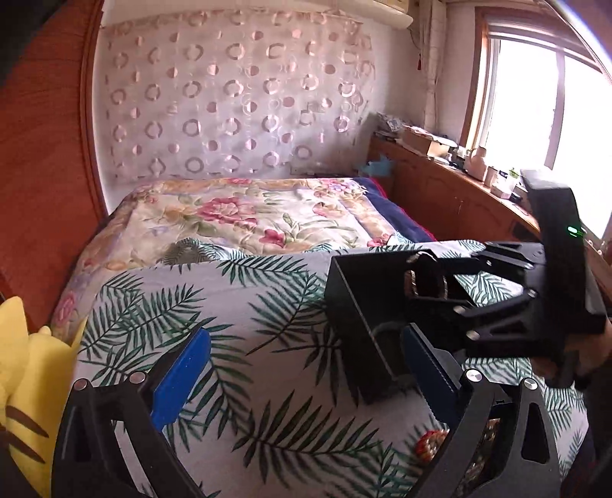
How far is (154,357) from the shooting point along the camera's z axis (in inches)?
6.60

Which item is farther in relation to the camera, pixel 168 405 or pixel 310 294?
pixel 310 294

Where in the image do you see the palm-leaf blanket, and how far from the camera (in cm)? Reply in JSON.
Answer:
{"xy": [214, 307], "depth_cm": 22.5}

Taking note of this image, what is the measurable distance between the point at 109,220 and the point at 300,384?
3.685 feet

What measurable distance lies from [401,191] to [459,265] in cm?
175.0

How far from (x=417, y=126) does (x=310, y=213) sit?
155.9 cm

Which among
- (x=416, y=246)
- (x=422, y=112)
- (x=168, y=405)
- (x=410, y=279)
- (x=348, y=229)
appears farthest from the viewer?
(x=422, y=112)

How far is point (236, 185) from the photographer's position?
1.17 m

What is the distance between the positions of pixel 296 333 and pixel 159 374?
0.513 ft

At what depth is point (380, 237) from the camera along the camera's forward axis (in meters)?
0.89

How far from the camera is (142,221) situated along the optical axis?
2.514ft

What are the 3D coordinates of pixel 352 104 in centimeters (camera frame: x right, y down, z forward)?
(40.2, -134.2, 168.0)

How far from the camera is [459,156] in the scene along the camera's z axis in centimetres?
139.9

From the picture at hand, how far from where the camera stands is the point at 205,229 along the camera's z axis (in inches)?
32.16

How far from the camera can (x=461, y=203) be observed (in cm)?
120.7

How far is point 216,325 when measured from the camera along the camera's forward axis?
0.681ft

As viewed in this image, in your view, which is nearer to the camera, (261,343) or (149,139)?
(261,343)

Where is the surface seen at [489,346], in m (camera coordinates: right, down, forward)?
(0.112, 0.052, 0.103)
